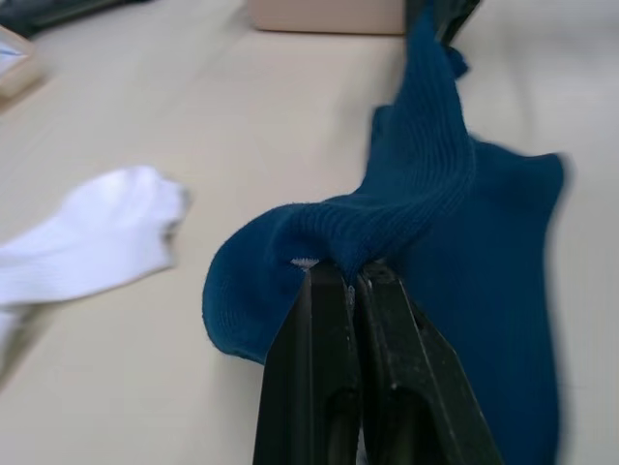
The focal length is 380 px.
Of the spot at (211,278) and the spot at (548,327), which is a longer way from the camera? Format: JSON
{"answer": "spot at (548,327)"}

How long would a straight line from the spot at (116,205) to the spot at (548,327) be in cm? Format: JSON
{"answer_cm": 24.1}

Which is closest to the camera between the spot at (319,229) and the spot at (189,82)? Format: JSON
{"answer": "spot at (319,229)"}

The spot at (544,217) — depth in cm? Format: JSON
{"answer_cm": 19.7}

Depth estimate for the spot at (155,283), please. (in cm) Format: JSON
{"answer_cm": 20.6}

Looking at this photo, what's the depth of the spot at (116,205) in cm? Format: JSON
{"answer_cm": 23.9}

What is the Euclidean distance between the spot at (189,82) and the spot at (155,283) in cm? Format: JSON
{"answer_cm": 22.1}

